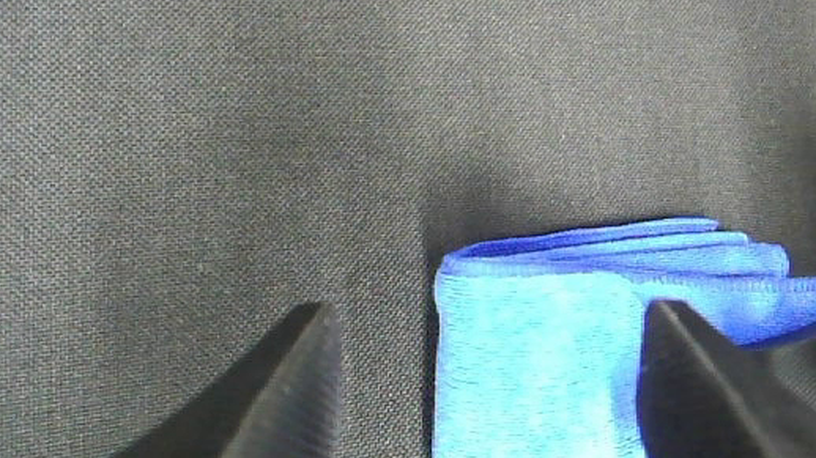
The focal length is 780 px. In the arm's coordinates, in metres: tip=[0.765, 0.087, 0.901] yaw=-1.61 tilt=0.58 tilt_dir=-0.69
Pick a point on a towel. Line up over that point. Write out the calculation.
Towel: at (541, 406)
Spot straight below the gripper: (306, 279)
Gap right in the image ≈ 0.083 m
Gap up in the image ≈ -0.046 m
Image right, in the arm's axes = (cos(yaw), sin(yaw)) = (cos(-1.61), sin(-1.61)) = (-0.039, -0.999)
Image up, in the arm's axes = (-sin(yaw), cos(yaw)) = (0.999, -0.039)
Move = gap right × image right + gap up × image up = 0.083 × (-0.039, -0.999) + (-0.046) × (0.999, -0.039) = (-0.049, -0.081) m
Goal = tip + move = (0.765, 0.087) + (-0.049, -0.081) = (0.716, 0.006) m
Length of the move = √((-0.049)² + (-0.081)²) = 0.095 m
Lined up already (within 0.02 m)? 0.095 ≥ 0.02, so no
